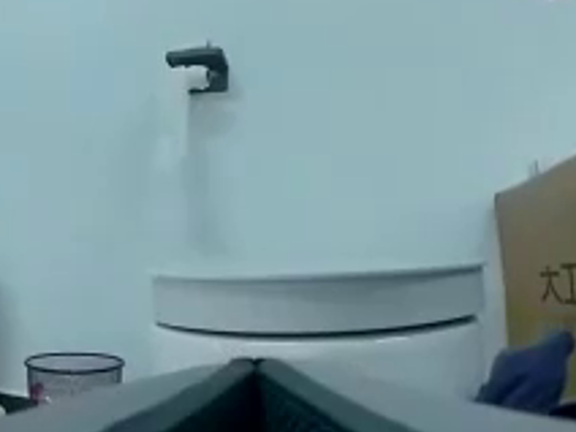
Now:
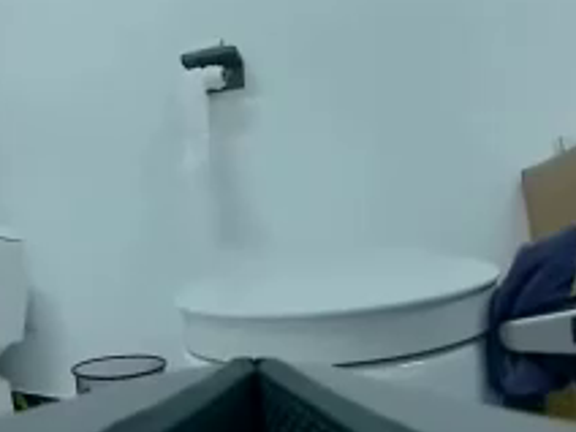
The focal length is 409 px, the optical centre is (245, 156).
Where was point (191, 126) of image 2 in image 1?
[169, 124]
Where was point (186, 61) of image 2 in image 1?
[171, 58]
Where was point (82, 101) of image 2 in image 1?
[62, 90]
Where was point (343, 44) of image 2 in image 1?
[328, 57]
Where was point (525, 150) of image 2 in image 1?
[499, 174]
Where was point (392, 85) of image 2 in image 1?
[373, 100]
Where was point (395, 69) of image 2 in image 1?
[377, 85]
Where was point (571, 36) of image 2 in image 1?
[550, 68]
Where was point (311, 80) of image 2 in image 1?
[293, 88]
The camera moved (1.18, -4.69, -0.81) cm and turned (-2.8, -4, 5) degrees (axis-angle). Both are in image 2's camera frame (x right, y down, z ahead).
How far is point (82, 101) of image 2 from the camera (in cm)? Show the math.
Same point in image 1: (62, 90)
Lens distortion: too large to triangulate
Depth by eye ≈ 132.1 cm
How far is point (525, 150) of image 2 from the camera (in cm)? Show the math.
Same point in image 1: (499, 174)
Lens distortion: too large to triangulate
Depth by eye ≈ 95.8 cm
